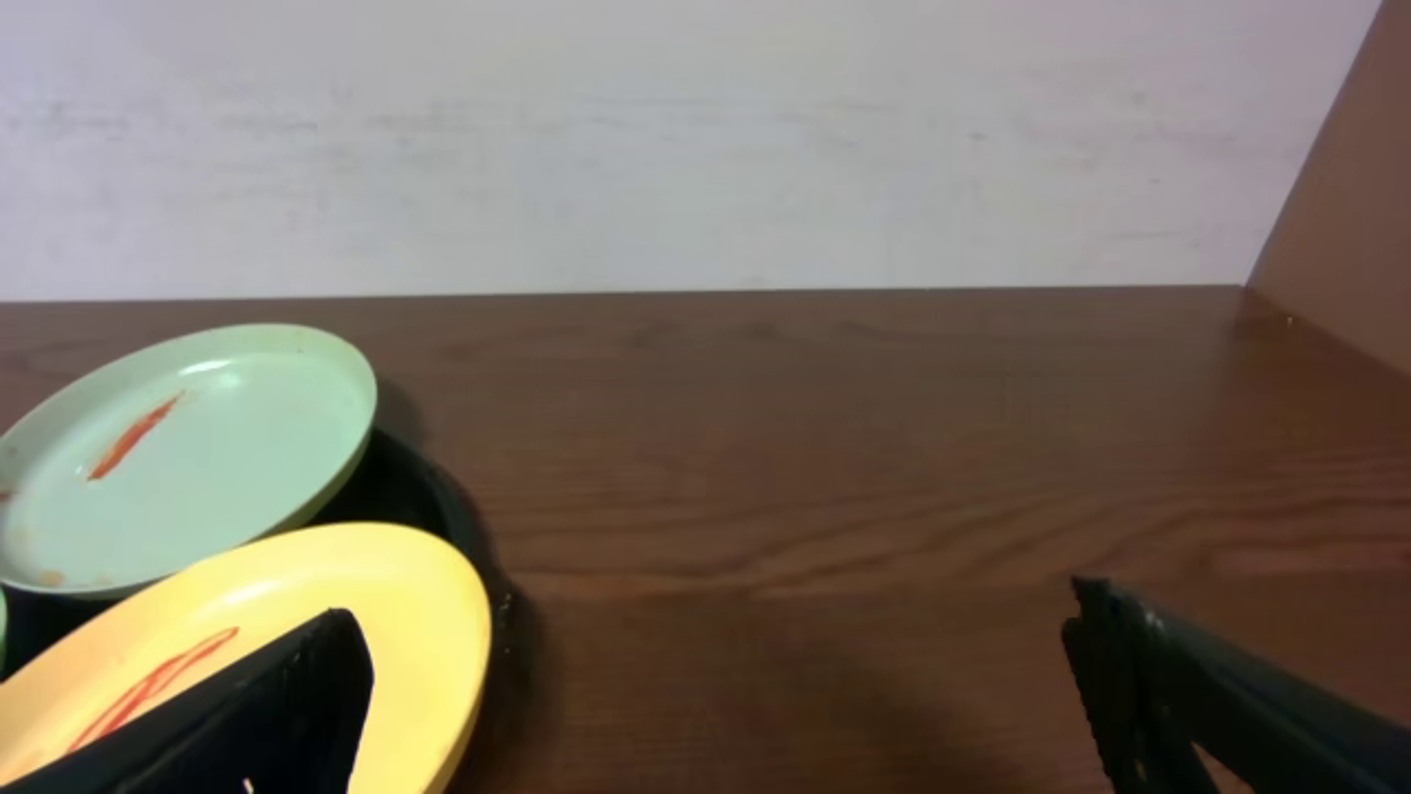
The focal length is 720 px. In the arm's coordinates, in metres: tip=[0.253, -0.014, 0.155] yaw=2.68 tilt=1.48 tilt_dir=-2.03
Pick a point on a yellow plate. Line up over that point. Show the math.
Yellow plate: pixel (375, 570)
Where the gripper would land: below the image
Gap right in the image ≈ -0.134 m
Gap up in the image ≈ 0.155 m
Image right, in the arm's axes = (cos(yaw), sin(yaw)) = (cos(2.68), sin(2.68)) = (-0.895, 0.445)
Image up, in the arm's axes = (-sin(yaw), cos(yaw)) = (-0.445, -0.895)
Move = gap right · image right + gap up · image up = -0.134 · (-0.895, 0.445) + 0.155 · (-0.445, -0.895) = (0.051, -0.198) m
Goal = tip + move = (0.253, -0.014) + (0.051, -0.198) = (0.304, -0.212) m
Length of the move = √(0.051² + (-0.198)²) = 0.204 m
Lined up before moving (within 0.02 m)? 0.204 ≥ 0.02, so no
